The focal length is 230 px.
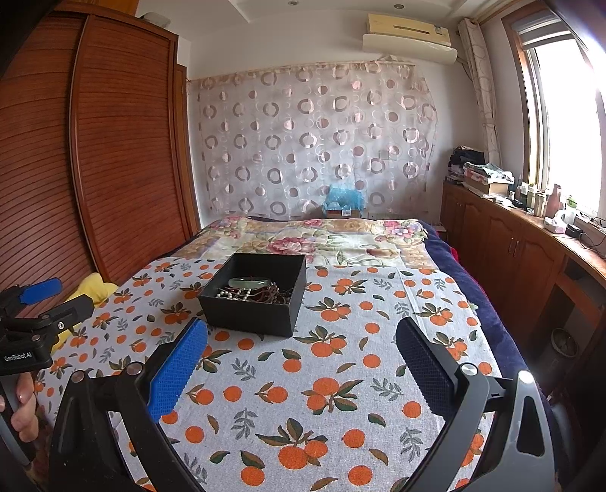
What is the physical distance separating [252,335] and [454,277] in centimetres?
91.4

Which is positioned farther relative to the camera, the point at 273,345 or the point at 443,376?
the point at 273,345

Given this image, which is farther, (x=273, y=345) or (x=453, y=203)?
(x=453, y=203)

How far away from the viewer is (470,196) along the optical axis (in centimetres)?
141.1

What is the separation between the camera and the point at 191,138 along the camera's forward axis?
78.09 inches

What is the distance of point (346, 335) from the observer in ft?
0.95

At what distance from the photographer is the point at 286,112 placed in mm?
1810

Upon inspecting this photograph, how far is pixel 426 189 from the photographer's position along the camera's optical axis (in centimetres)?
190.2

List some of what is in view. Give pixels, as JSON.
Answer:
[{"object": "bangle", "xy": [249, 283]}]

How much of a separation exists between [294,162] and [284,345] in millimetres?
1976

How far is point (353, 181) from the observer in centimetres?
203.6

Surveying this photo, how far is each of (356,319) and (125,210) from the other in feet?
3.60

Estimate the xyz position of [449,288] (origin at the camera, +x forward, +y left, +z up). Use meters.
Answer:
(0.353, -0.262, -0.059)

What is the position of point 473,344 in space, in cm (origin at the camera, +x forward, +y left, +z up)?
(23.7, -23.4, -12.2)

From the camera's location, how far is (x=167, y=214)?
46.78 inches

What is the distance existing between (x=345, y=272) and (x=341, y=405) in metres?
0.26

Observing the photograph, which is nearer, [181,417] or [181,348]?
[181,348]

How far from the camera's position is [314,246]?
47.70 inches
